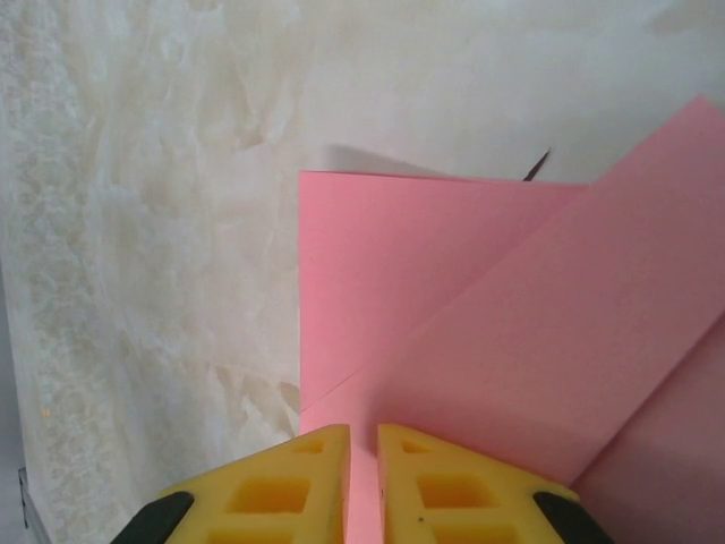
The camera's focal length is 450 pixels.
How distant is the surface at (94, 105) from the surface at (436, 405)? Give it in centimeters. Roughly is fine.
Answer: 21 centimeters
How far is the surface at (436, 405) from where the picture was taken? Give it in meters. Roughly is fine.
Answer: 0.08 meters
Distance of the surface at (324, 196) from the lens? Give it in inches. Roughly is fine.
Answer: 4 inches
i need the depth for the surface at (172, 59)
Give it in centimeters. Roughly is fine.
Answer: 14 centimeters
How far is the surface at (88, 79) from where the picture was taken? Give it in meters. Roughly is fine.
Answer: 0.20 meters
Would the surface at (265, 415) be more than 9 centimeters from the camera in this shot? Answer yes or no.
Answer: Yes
